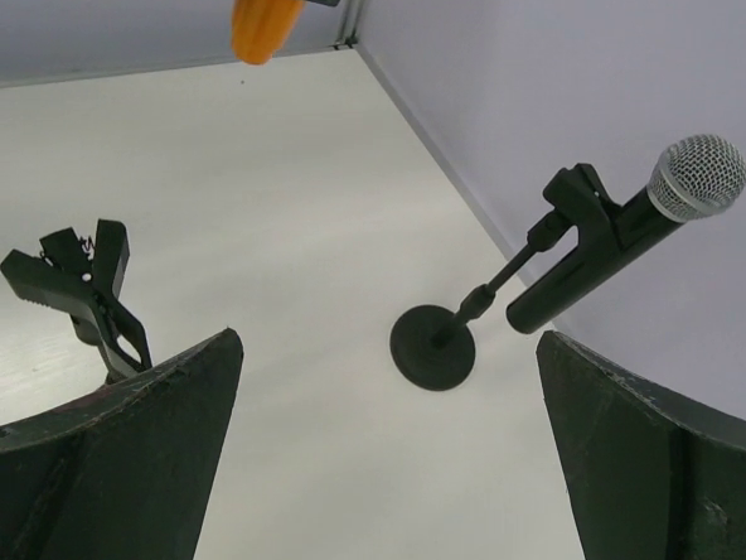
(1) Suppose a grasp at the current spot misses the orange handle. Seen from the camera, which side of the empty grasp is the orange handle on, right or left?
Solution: left
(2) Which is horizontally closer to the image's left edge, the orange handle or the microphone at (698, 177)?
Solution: the orange handle
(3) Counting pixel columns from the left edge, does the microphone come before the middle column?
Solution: no
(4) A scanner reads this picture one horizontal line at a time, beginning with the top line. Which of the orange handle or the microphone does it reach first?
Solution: the orange handle
